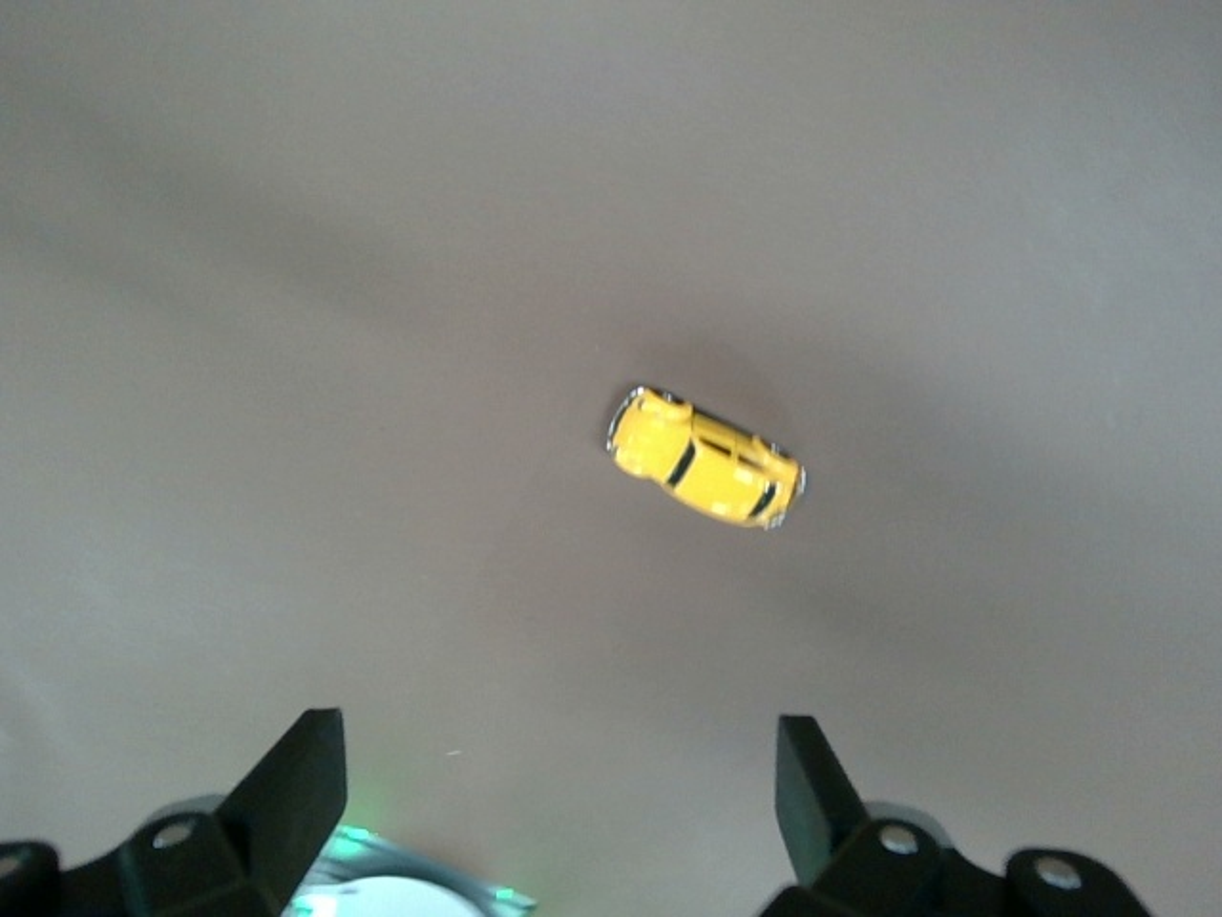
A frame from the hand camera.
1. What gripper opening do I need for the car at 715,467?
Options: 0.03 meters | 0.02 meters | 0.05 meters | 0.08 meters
0.05 meters
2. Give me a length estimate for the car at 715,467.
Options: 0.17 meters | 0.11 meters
0.11 meters
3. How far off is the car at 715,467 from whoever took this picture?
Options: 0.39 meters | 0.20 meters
0.39 meters
